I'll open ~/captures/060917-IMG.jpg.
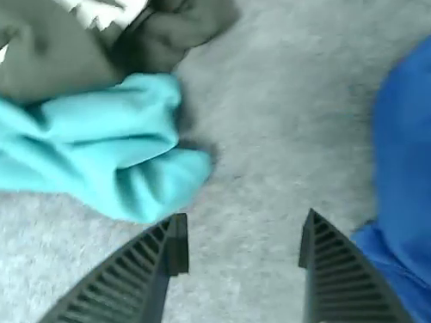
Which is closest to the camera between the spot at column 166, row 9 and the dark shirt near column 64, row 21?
The dark shirt near column 64, row 21.

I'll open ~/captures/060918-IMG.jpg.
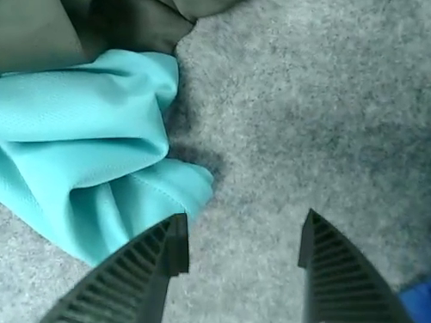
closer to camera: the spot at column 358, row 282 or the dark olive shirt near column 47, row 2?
The spot at column 358, row 282.

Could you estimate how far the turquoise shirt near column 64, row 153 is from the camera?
Around 16.2 centimeters.

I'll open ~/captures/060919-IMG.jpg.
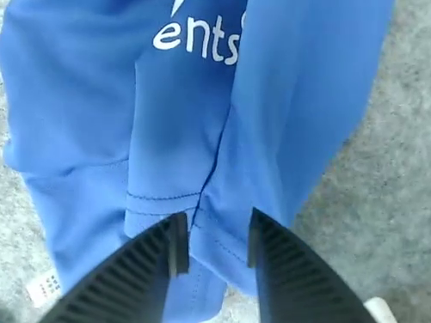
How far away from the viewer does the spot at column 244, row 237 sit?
Around 17.8 centimeters.

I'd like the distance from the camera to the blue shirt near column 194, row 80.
Around 16.9 centimeters.

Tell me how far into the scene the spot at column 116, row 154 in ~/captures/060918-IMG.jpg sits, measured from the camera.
Around 16.7 centimeters.

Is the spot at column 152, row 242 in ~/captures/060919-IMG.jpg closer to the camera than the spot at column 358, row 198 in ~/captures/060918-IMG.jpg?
Yes.

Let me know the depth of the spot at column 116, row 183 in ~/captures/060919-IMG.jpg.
Around 19.1 centimeters.

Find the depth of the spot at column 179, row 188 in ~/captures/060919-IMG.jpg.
Around 17.5 centimeters.

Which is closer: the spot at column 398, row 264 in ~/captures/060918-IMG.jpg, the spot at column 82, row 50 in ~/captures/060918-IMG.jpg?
The spot at column 82, row 50 in ~/captures/060918-IMG.jpg.

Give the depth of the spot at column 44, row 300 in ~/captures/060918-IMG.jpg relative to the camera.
Around 21.4 centimeters.

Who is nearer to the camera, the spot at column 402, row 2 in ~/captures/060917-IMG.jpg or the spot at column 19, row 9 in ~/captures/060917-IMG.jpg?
The spot at column 19, row 9 in ~/captures/060917-IMG.jpg.

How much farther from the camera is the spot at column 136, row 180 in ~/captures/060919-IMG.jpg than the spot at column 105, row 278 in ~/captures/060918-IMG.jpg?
7.5 centimeters.

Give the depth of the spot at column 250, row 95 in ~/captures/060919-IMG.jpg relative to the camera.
Around 16.0 centimeters.

